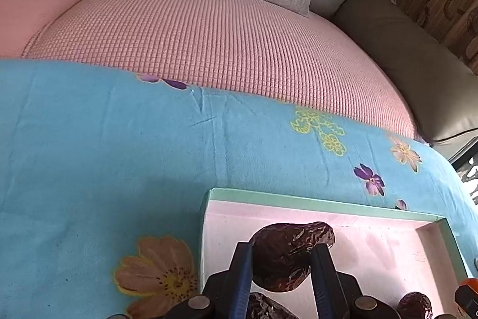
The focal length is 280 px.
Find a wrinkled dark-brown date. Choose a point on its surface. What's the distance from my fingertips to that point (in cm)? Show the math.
Where the fingertips would meet: pixel (278, 250), depth ≈ 13.1 cm
Wrinkled dark-brown date: pixel (282, 247), depth ≈ 13.1 cm
Ahead = object depth - fingertip depth = 13.1 - 13.1 = 0.0 cm
Right of the fingertips ≈ 0.2 cm
Down from the fingertips ≈ -0.1 cm
Distance = √(ahead² + right² + down²) = √(0.0² + 0.2² + (-0.1)²) = 0.2 cm
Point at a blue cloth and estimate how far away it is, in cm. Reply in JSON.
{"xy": [43, 180], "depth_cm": 14.9}
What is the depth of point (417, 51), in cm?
60.9
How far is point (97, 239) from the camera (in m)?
0.152
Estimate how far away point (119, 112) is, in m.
0.214
